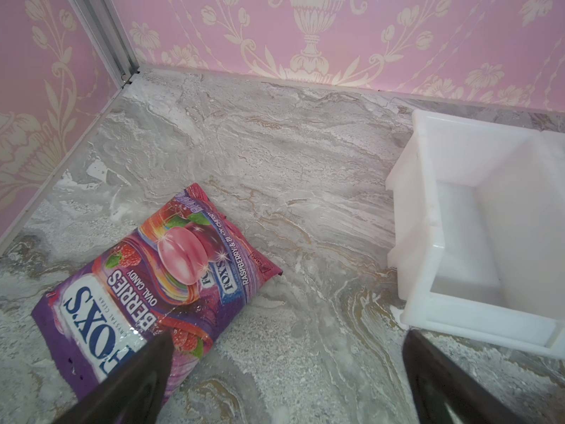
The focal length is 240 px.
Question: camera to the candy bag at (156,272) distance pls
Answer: 0.190 metres.

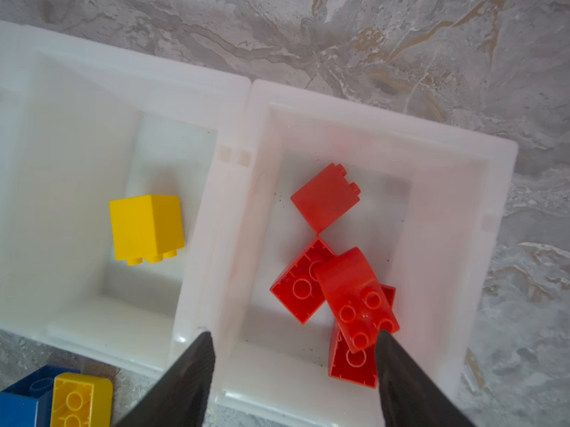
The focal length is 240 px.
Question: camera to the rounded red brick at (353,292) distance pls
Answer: 0.140 metres.

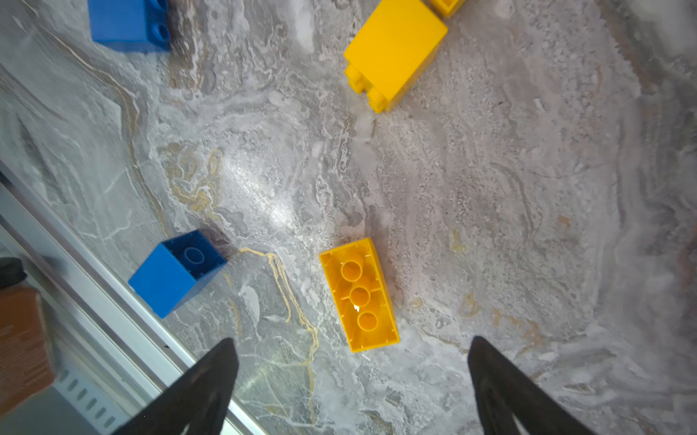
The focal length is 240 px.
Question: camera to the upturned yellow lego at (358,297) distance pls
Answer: 0.153 metres.

